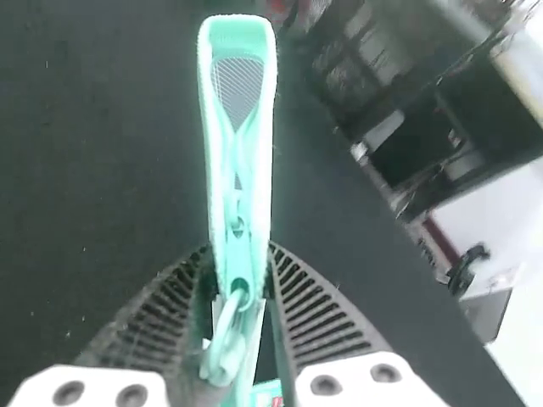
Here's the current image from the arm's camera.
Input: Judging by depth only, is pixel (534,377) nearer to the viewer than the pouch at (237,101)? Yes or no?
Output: no
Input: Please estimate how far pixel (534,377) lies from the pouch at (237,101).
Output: 1141mm
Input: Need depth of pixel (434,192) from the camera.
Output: 1771mm
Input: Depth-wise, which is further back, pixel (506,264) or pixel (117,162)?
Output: pixel (506,264)
